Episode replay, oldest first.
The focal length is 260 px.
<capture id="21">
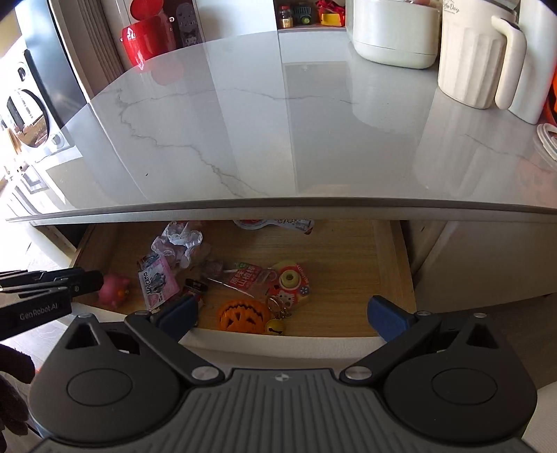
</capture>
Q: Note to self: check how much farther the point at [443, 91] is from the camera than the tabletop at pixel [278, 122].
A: about 1.2in
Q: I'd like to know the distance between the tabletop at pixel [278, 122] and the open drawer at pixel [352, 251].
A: about 6.7in
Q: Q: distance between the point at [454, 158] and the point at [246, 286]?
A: about 9.3in
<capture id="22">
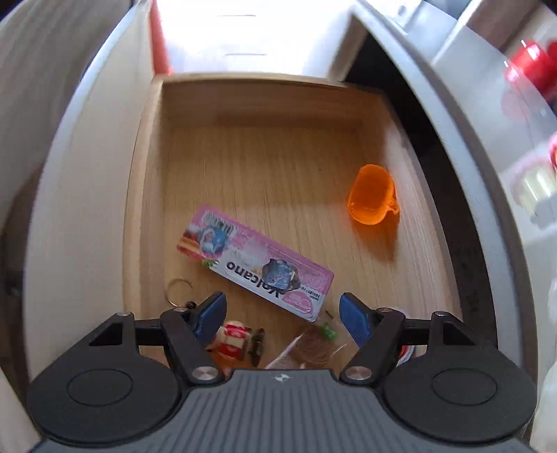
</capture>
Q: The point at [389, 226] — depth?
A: about 9.1in
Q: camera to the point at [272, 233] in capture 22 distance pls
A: about 8.8in
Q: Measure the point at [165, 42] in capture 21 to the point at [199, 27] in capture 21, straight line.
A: about 12.1in
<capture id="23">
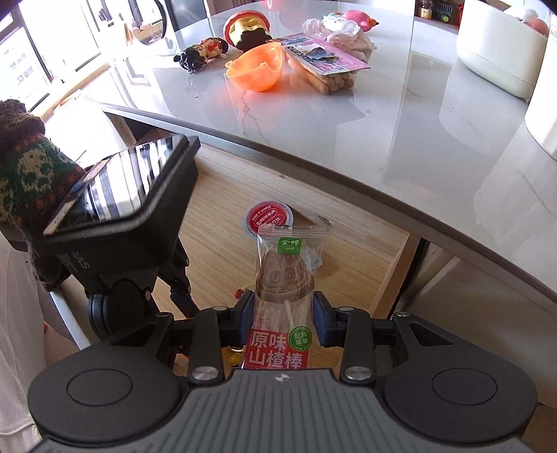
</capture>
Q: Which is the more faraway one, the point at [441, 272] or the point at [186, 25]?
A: the point at [186, 25]
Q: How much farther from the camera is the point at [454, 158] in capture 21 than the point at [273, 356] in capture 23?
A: 1.3in
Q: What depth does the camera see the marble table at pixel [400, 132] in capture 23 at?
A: about 6.3in
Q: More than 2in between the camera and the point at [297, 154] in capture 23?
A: yes
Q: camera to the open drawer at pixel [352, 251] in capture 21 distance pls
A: about 11.5in
